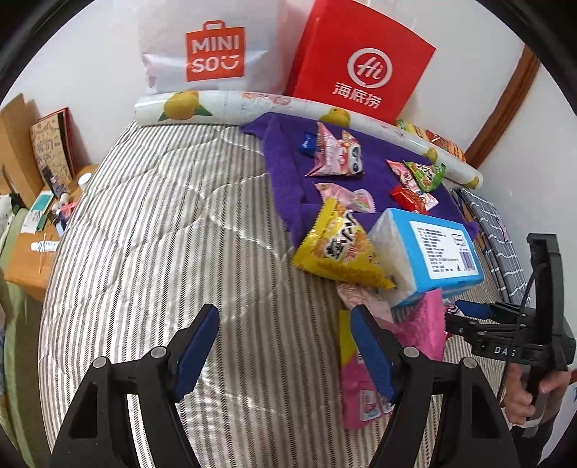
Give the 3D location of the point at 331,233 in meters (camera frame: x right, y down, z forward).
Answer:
(0.040, -0.014, 0.183)

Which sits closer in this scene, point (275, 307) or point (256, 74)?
point (275, 307)

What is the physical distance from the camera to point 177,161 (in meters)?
0.245

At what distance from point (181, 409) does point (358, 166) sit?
321 millimetres

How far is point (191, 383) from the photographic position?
0.069 m

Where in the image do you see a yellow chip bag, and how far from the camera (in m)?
[335, 248], 0.180 m

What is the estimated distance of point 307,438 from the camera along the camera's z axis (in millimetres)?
126

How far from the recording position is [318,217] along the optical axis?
0.192 metres

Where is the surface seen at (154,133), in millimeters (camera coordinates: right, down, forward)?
(-203, -183, 266)

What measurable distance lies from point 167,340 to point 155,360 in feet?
0.307

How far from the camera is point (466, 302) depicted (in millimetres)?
204

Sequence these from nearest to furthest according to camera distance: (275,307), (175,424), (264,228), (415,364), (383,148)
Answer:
(175,424) → (415,364) → (275,307) → (264,228) → (383,148)

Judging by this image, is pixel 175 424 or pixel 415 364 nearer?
pixel 175 424

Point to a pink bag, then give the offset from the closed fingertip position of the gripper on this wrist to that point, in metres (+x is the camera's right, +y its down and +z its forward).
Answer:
[355, 392], offset (0.055, 0.076, 0.009)

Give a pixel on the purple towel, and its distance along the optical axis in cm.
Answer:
(284, 172), 21.6 cm

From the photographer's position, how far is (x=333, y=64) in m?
0.266

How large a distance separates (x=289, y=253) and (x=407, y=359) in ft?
0.514

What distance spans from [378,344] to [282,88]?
1.357 feet

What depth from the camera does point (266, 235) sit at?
0.218 m

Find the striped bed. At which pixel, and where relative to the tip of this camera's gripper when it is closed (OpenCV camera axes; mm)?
(144, 223), offset (-141, -61, 59)

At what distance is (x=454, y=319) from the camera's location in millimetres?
162
